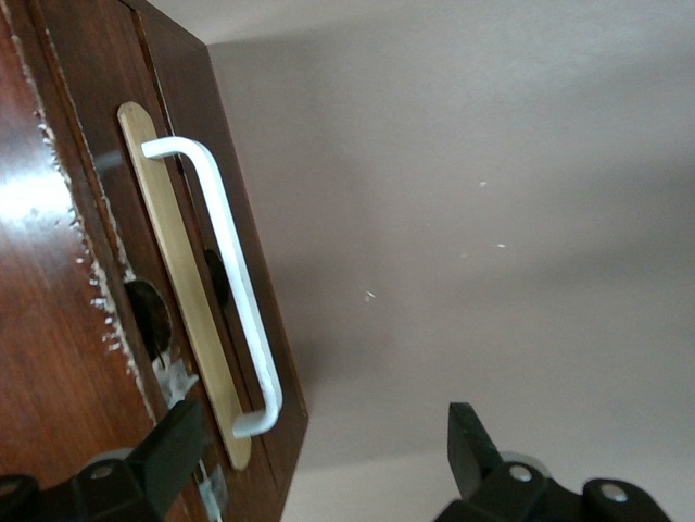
Guess how far point (452, 332) is from the lens. Round it. The range from the camera to point (452, 332) is 38 cm.
Compute the depth of the drawer near (194, 283) in camera coordinates. Round it. Measured from the camera, the drawer near (194, 283) is 23 cm away.
What distance is point (43, 493) from the camera at? Round it. The estimated depth of point (43, 493) from the camera is 10 cm.
Depth reading at point (116, 151)? Round it. In this image, the depth of point (116, 151) is roughly 19 cm.
Tell me the distance between point (116, 151) and the drawer near (194, 283). Round it. The distance from point (116, 151) to the drawer near (194, 283) is 8 cm.
What distance is point (75, 269) from the camera at? Round it. The range from the camera to point (75, 269) is 16 cm.
